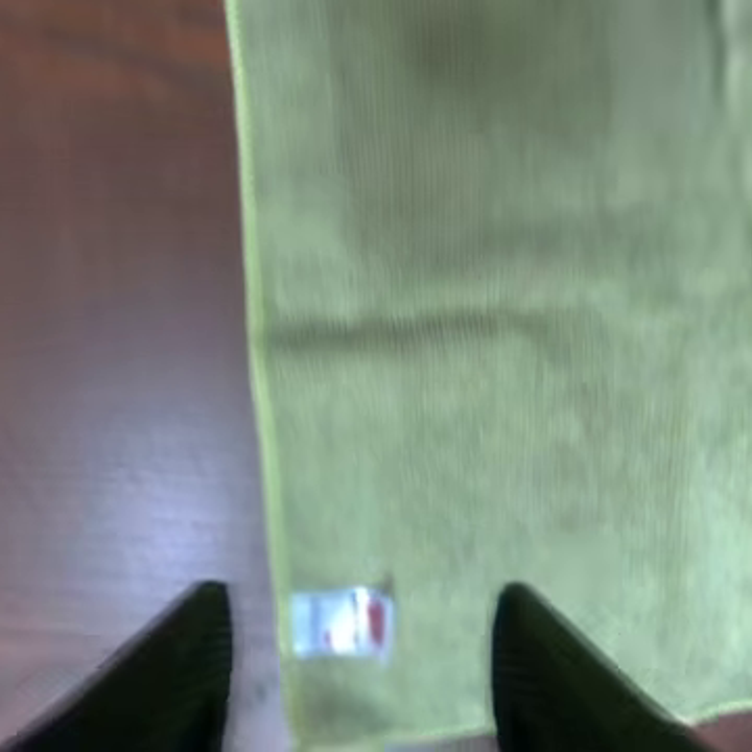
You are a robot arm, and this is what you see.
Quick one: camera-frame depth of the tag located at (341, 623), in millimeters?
Somewhere near 231 millimeters.
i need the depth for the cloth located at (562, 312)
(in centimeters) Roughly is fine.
Looks like 21 centimeters.
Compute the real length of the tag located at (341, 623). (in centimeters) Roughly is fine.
I'd say 3 centimeters.
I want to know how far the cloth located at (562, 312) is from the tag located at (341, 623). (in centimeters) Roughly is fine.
Roughly 13 centimeters.
